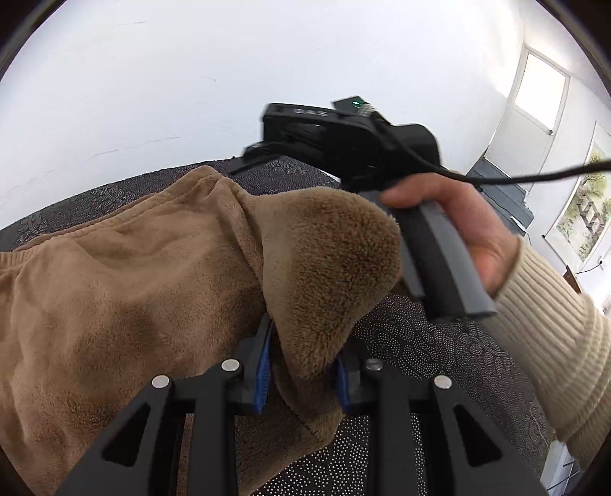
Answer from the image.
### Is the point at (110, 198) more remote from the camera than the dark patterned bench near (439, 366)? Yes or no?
Yes.

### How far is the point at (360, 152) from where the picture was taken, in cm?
Approximately 15.0 cm.

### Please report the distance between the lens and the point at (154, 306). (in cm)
Approximately 12.2 cm.

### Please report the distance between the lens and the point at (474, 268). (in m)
Approximately 0.106 m.

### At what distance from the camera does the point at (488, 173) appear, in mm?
Approximately 1982 mm.

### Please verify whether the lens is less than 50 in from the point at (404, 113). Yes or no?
Yes.

